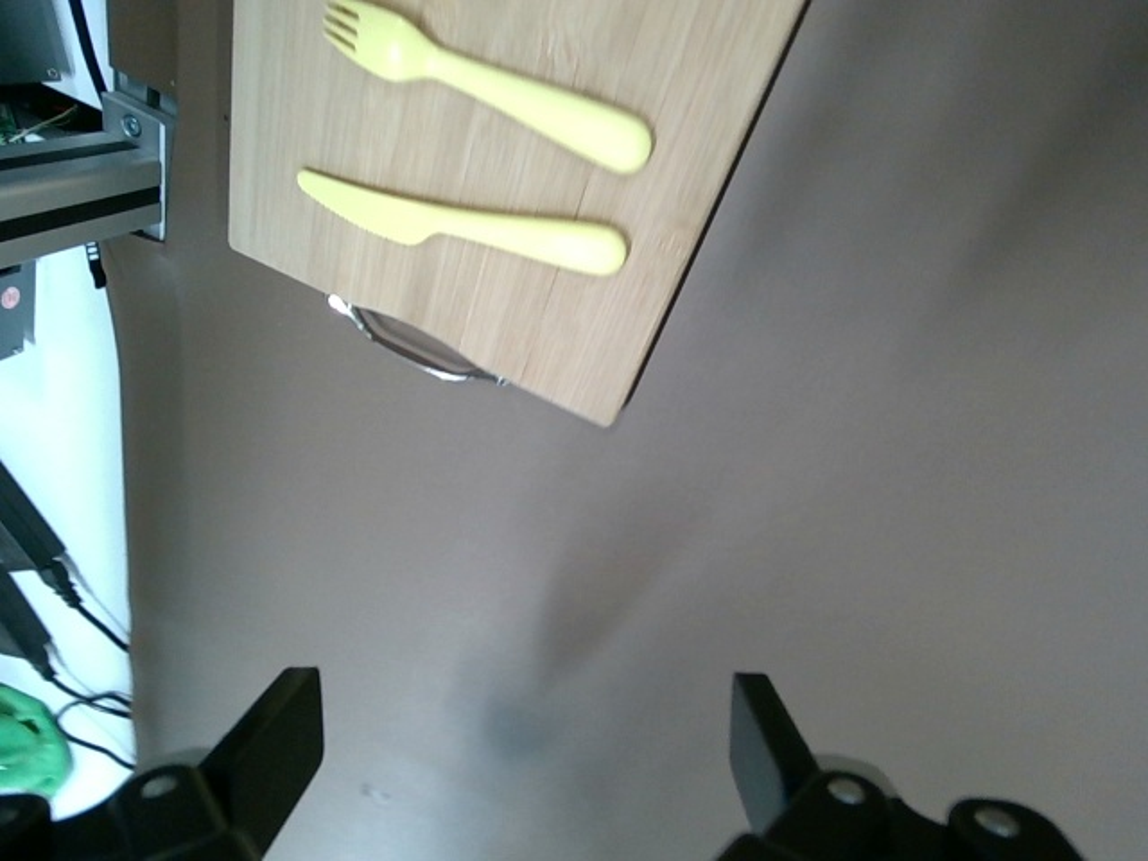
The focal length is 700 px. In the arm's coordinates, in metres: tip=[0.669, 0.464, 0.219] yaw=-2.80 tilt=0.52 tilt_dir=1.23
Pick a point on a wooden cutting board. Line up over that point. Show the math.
Wooden cutting board: pixel (687, 63)
Where the gripper would land: (701, 348)
Gap right in the image ≈ -0.014 m
Gap up in the image ≈ 0.126 m
Image right, in the arm's axes = (cos(yaw), sin(yaw)) = (cos(-2.80), sin(-2.80)) = (-0.942, -0.335)
Image up, in the arm's axes = (-sin(yaw), cos(yaw)) = (0.335, -0.942)
Move = gap right * image right + gap up * image up = -0.014 * (-0.942, -0.335) + 0.126 * (0.335, -0.942) = (0.055, -0.114) m
New position = tip + move = (0.669, 0.464) + (0.055, -0.114) = (0.724, 0.350) m
Distance to move = sqrt(0.055^2 + (-0.114)^2) = 0.127 m
Already lined up (within 0.02 m)? 0.127 >= 0.02, so no
